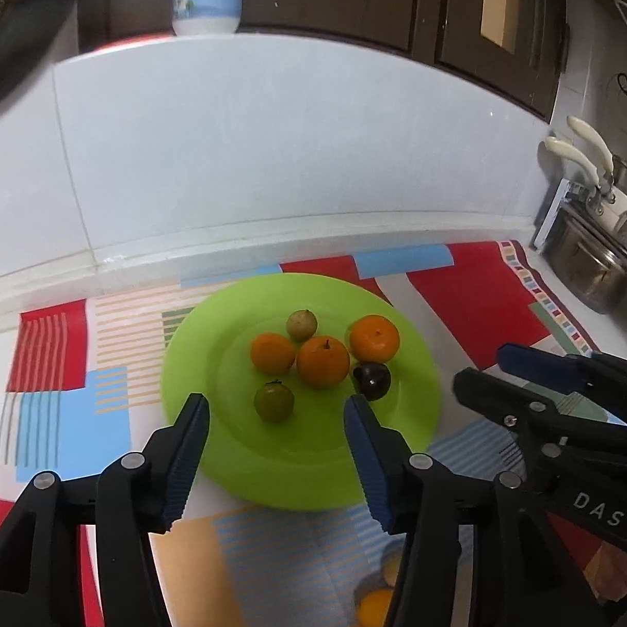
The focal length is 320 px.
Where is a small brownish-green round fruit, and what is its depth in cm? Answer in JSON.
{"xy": [273, 399], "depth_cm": 21.1}
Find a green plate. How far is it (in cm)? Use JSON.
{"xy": [295, 465], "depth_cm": 19.5}
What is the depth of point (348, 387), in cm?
24.6
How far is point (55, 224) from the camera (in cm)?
23.6
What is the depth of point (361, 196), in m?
0.324
